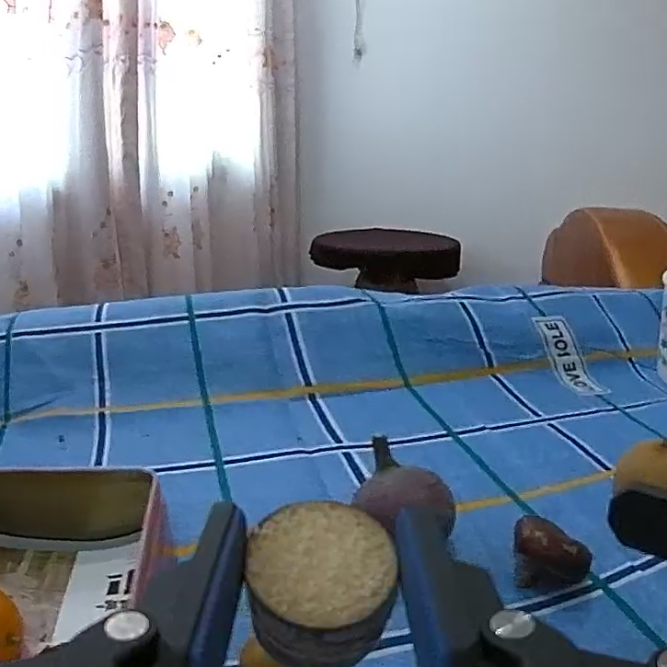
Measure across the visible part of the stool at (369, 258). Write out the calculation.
Actual size ≈ 59.5 cm
Opposite edges: (309, 254), (461, 266)
Size in pixels = √((461 − 309)² + (266 − 254)²) = 152 px
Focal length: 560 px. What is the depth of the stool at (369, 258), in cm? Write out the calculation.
Distance = focal length × actual size ÷ size in pixels = 560 × 59.5 ÷ 152 = 219.2 cm
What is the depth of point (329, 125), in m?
2.468
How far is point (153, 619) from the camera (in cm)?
7.9
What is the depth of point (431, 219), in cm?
251.6
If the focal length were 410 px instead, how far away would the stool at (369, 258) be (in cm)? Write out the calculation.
Distance = focal length × actual size ÷ size in pixels = 410 × 59.5 ÷ 152 = 160.5 cm
